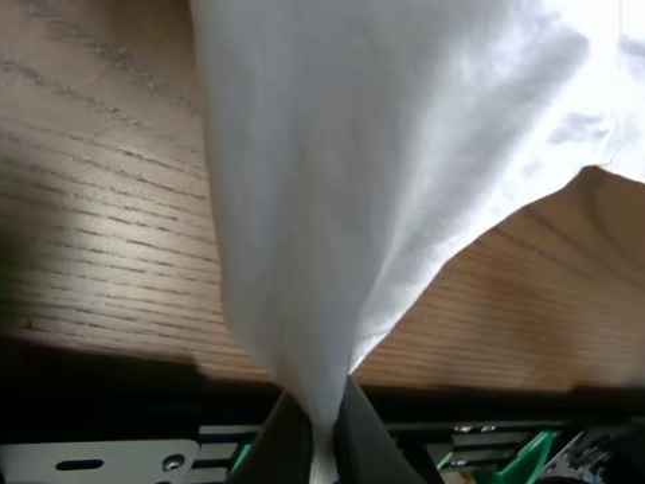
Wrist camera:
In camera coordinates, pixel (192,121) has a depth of 13.4 cm.
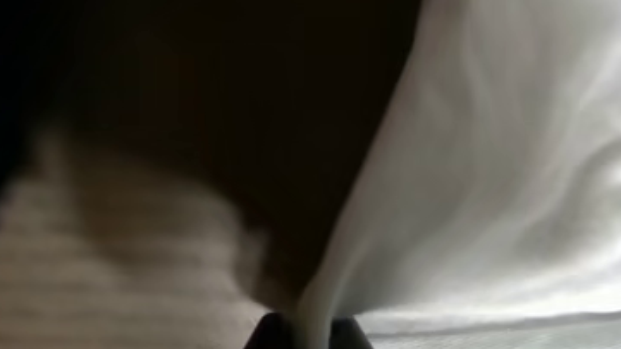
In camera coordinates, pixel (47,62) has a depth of 10.0 cm.
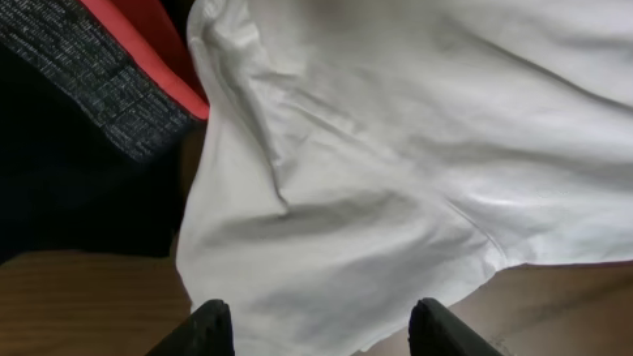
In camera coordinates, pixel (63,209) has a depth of 20.6 cm.
